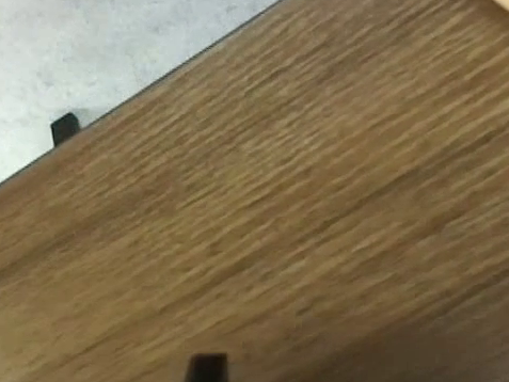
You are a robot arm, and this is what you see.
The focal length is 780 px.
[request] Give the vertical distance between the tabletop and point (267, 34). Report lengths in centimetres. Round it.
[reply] 0 centimeters
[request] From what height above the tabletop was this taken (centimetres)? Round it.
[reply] 24 centimeters
